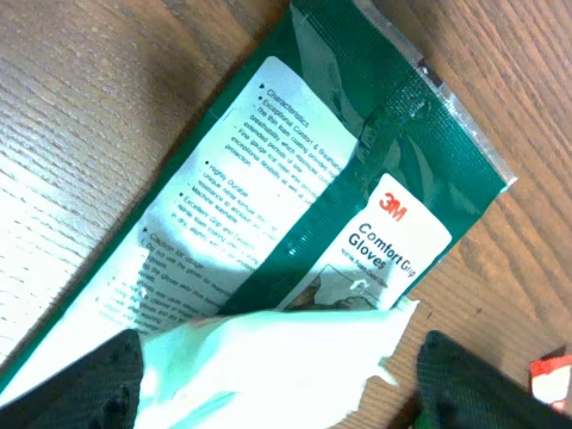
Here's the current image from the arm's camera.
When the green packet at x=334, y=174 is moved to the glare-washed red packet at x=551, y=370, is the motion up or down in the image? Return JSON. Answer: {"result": "down"}
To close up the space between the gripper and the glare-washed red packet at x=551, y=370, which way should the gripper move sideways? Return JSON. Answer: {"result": "right"}
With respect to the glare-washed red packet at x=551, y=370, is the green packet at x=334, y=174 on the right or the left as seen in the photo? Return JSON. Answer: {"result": "left"}
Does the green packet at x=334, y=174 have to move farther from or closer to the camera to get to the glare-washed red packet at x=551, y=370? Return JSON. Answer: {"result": "farther"}
